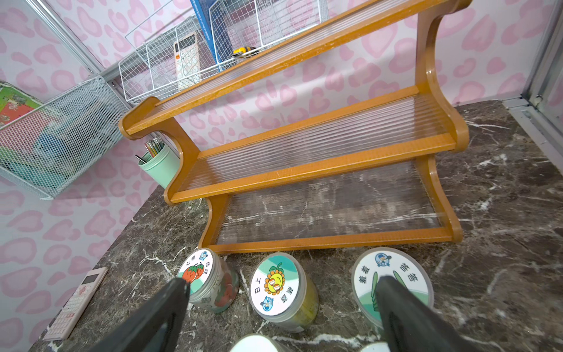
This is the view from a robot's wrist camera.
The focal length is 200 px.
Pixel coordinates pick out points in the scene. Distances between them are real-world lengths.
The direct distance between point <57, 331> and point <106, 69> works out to 738 millimetres.
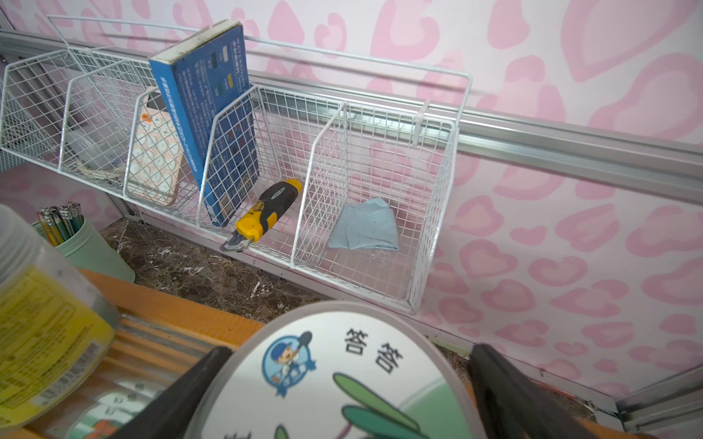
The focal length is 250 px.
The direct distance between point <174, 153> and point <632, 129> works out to 495 millimetres.
